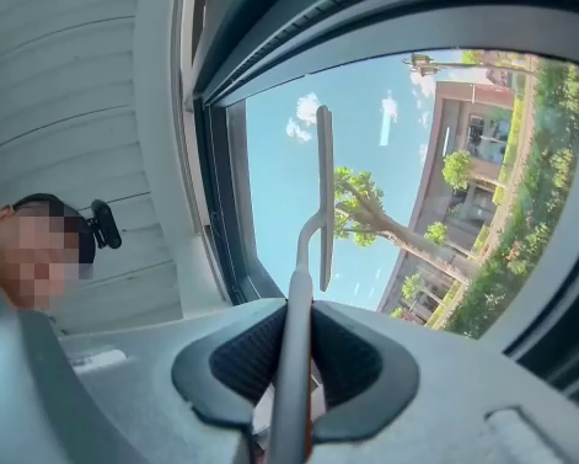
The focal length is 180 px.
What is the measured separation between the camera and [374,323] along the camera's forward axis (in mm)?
74

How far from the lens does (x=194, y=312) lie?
2.573 ft

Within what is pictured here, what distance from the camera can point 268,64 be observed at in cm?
16.5

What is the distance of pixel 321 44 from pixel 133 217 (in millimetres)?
1778

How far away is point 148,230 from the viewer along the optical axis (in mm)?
1415

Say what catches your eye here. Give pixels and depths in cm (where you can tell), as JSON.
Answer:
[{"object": "blade", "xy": [323, 200]}, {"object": "handle", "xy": [296, 323], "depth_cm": 9.7}]

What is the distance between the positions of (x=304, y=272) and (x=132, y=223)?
70.33 inches

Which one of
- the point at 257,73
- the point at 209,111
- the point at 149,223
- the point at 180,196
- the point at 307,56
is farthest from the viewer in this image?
the point at 149,223

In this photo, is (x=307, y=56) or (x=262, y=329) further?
(x=307, y=56)

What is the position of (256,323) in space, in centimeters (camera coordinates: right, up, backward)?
(-1.4, -4.0, -7.8)

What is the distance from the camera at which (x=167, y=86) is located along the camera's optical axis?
2.661 feet

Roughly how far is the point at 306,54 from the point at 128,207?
1.727 meters

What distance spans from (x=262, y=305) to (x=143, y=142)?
58.32 inches

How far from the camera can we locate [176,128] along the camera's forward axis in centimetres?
94.7

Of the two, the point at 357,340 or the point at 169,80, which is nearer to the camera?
the point at 357,340

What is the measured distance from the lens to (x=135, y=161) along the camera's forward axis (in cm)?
113.1

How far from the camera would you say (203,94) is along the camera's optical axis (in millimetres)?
410

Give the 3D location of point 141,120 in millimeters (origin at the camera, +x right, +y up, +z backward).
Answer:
(-992, 703, -922)
